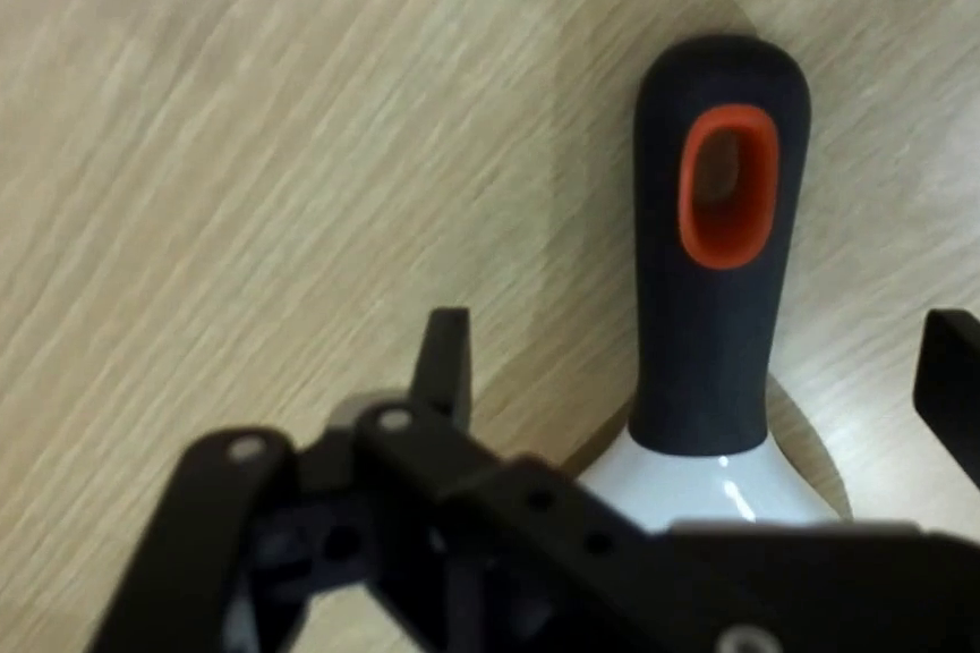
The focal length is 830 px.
The handle at [723, 87]: how wide (centimetres)? Number only.
3.4
What's the camera depth reading for the handle at [723, 87] (centimetres)? Number only.
16.8
What distance is there between the handle at [723, 87] and the red-orange inset at [723, 226] (centimetres)? Number only.
3.3
